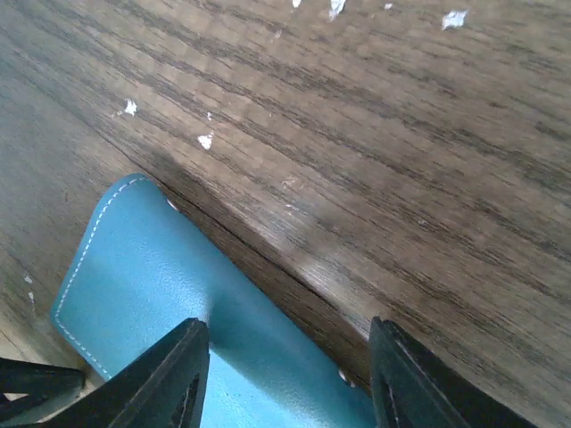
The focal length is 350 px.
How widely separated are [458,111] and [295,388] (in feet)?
0.277

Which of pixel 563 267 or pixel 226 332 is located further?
pixel 226 332

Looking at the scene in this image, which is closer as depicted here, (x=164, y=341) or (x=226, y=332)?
(x=164, y=341)

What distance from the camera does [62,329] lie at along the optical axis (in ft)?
0.439

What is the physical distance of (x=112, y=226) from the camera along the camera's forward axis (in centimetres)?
11.2

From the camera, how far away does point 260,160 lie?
104 mm

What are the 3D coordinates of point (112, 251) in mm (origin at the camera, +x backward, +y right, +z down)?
(-114, -56, 13)

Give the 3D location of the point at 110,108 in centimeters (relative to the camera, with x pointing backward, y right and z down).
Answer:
(-12.4, -6.2, -3.8)

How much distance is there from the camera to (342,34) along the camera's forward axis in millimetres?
88

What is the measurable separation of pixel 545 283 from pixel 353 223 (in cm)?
4.7

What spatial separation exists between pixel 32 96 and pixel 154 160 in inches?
2.65

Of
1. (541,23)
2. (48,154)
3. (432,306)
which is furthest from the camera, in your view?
(48,154)

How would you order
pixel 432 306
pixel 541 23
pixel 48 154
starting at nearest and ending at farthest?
pixel 541 23
pixel 432 306
pixel 48 154

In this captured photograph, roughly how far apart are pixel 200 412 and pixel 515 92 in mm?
109

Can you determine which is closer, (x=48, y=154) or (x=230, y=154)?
(x=230, y=154)

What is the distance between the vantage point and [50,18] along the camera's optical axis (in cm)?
12.7

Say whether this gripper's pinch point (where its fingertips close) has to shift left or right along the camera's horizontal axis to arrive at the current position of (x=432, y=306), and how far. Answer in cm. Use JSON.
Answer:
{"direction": "right", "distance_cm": 3.8}

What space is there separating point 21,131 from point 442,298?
0.173 metres

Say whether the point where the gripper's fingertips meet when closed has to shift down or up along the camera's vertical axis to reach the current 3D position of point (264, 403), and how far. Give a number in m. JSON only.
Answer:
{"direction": "down", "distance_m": 0.021}

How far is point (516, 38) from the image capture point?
2.89 inches

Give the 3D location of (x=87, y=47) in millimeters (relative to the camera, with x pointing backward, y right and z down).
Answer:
(-123, -70, -59)

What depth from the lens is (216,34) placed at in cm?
10.2

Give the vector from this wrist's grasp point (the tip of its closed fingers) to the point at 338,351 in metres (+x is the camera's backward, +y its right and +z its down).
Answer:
(-0.011, 0.015, 0.008)

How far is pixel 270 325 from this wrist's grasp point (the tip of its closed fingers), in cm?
1.0

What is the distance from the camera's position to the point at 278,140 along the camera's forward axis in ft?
0.329

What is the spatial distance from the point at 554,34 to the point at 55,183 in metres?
0.170

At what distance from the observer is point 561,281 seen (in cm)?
7.9
